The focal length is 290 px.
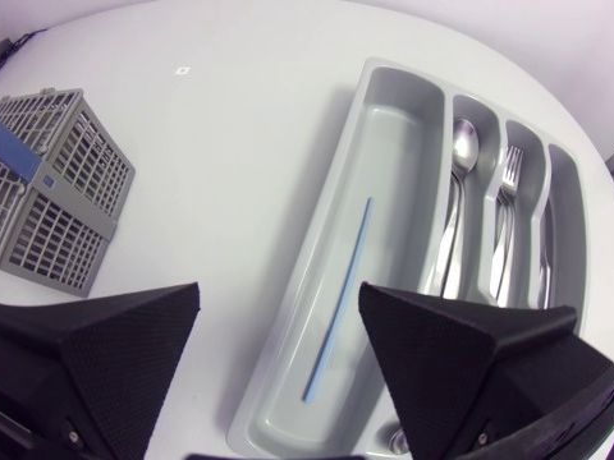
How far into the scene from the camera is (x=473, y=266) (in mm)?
220

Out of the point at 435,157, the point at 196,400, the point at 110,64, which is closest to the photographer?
the point at 196,400

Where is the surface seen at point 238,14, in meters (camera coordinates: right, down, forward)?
(-0.106, -0.354, 0.373)

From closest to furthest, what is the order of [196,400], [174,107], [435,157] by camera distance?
[196,400]
[435,157]
[174,107]

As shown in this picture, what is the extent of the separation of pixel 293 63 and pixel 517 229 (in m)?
0.324

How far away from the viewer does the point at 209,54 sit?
330 millimetres

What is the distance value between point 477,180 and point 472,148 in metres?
0.034

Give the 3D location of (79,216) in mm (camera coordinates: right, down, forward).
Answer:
(-175, -8, 175)

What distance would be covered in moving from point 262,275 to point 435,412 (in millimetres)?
185

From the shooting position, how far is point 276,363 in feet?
0.566

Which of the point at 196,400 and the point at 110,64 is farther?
the point at 110,64

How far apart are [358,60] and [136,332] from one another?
1.253 feet

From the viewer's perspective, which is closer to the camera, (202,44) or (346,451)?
(346,451)

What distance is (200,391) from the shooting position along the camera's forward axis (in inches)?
7.56

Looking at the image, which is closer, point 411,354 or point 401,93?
point 411,354

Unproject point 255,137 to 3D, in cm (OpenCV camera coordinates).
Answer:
(-5.1, -9.3, 27.7)

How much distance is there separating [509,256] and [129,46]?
1.986ft

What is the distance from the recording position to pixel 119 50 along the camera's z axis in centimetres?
34.5

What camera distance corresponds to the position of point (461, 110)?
0.825 feet

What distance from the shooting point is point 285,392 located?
19.4cm

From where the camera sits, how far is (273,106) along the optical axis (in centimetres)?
29.3

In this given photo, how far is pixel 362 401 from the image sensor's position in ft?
0.594

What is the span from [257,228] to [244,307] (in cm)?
6.7
